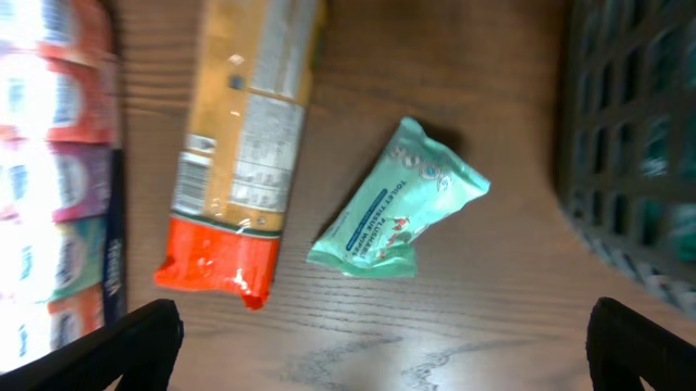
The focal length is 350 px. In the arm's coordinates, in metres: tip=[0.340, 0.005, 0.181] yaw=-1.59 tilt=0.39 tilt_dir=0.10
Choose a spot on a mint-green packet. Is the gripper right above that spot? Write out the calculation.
Mint-green packet: pixel (421, 184)
Where the gripper would land: (359, 232)
Offset right in the picture ≈ 0.040 m
Offset up in the picture ≈ 0.034 m
Picture right, in the arm's axes = (cos(yaw), sin(yaw)) = (cos(-1.59), sin(-1.59)) = (-0.019, -1.000)
Picture up, in the arm's axes = (-sin(yaw), cos(yaw)) = (1.000, -0.019)
Move = offset right × picture right + offset up × picture up = 0.040 × (-0.019, -1.000) + 0.034 × (1.000, -0.019) = (0.033, -0.041) m
Target = tip + move = (0.340, 0.005) + (0.033, -0.041) = (0.373, -0.036) m
Length of the move = √(0.033² + (-0.041)²) = 0.053 m
Lined up (within 0.02 m)? 0.053 ≥ 0.02, so no
